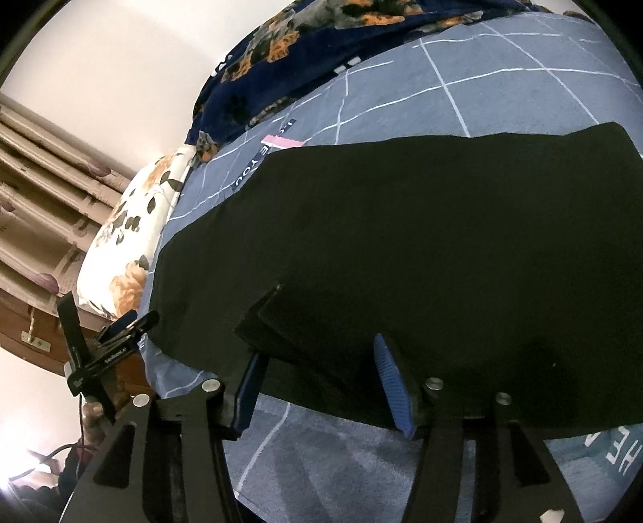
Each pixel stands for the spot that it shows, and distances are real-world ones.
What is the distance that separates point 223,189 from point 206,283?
0.21 m

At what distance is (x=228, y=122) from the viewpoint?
42.9 cm

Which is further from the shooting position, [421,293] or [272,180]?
[272,180]

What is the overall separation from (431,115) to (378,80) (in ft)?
0.40

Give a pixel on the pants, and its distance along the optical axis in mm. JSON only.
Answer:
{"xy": [422, 224], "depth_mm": 133}

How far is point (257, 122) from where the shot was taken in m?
0.41

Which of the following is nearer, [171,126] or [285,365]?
[285,365]

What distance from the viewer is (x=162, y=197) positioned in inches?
23.27

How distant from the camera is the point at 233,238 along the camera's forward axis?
0.806ft

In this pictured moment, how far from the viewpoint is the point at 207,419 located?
6.0 centimetres

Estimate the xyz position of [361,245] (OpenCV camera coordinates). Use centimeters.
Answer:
(2.6, -1.8, 15.3)

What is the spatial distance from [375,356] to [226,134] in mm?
543

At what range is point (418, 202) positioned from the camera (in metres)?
0.14

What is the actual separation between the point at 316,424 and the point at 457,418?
92 mm

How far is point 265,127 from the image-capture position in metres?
0.39

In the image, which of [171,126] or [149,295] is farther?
[171,126]

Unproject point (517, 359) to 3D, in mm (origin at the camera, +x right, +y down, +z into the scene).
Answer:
(87, 38, 79)

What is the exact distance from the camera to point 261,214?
0.751 feet
